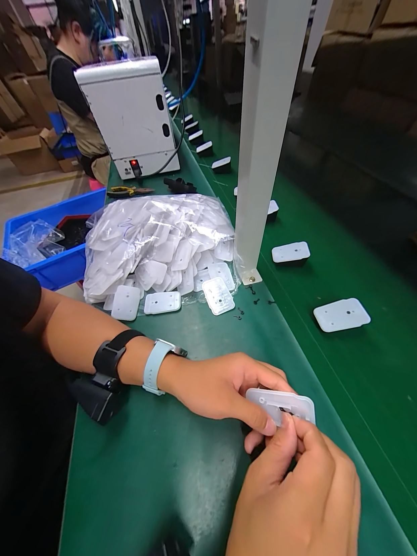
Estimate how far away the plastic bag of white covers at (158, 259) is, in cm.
39.4
